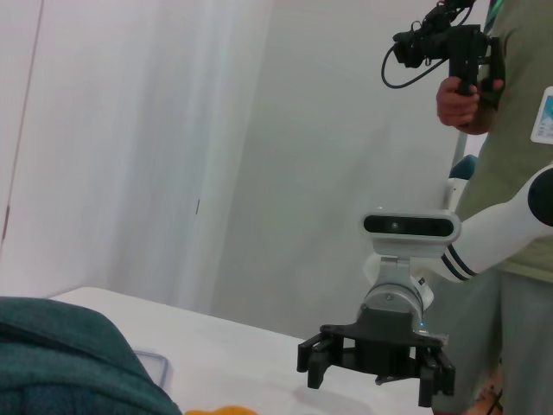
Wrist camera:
Query: Compare the spot at column 14, row 156 with the spot at column 245, row 233: which one is closer to the camera?
Result: spot at column 14, row 156
Query: closer to camera: the spot at column 116, row 250 or the spot at column 318, row 48?
Result: spot at column 116, row 250
Query: What distance is the spot at column 151, row 143 from the camera at, in feet? Just the number.
Result: 3.3
